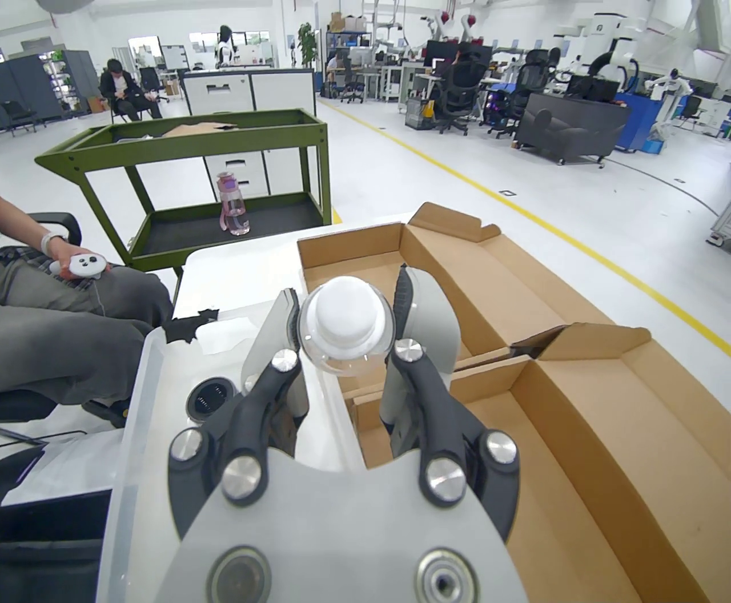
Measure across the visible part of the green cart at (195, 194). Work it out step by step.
Real span ~ 65.9 cm
Endpoints: (90, 205), (329, 181)
Span in the image = sqrt((329 - 90)**2 + (205 - 181)**2) = 240 px
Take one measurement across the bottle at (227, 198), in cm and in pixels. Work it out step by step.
Real span ~ 22.2 cm
Endpoints: (221, 173), (237, 235)
Span in the image = sqrt((237 - 221)**2 + (235 - 173)**2) = 64 px
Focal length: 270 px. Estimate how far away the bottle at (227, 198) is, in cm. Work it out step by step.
Distance from the camera = focal length * real span / span in the image = 270 * 22.2 / 64 = 93.7 cm
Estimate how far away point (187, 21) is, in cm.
477.2
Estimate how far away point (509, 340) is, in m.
0.330
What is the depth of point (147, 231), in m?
0.995
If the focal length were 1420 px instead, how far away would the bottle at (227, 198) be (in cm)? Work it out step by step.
Distance from the camera = focal length * real span / span in the image = 1420 * 22.2 / 64 = 492.6 cm
